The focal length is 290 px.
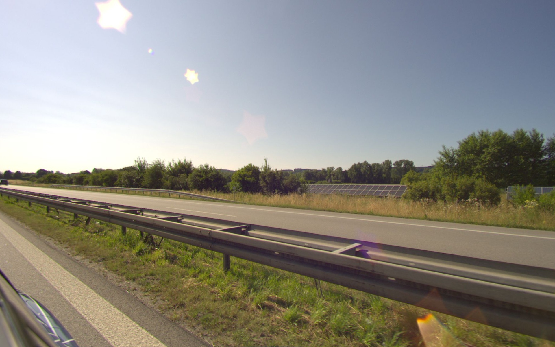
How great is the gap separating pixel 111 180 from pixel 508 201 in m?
68.3

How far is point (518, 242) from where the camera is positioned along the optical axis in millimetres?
7600

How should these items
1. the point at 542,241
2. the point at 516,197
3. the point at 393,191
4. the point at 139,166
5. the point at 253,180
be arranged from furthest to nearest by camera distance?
the point at 139,166 > the point at 393,191 > the point at 253,180 > the point at 516,197 > the point at 542,241

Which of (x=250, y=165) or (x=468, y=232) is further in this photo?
(x=250, y=165)

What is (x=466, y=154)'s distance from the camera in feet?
223

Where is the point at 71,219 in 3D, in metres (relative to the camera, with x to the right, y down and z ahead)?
(-7.28, 1.67, 10.43)

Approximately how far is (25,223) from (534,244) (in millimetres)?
15225

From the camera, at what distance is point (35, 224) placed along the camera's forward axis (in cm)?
929

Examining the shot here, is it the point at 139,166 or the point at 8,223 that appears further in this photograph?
the point at 139,166

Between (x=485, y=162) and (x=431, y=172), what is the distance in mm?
13175

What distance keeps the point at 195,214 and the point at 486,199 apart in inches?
794

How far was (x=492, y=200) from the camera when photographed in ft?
67.2

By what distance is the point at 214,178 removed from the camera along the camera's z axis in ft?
130

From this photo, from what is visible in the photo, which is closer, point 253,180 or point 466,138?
point 253,180

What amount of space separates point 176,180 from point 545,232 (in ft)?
143

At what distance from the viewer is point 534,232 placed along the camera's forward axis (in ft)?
32.5

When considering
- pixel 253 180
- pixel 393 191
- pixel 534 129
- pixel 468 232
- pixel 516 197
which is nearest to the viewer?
pixel 468 232

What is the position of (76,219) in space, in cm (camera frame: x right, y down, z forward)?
(-738, 171, 1083)

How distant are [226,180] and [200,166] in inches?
201

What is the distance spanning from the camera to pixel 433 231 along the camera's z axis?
9449mm

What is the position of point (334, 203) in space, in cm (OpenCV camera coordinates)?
(484, 238, 2283)

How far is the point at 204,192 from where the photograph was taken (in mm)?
41057

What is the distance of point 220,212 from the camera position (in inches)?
577
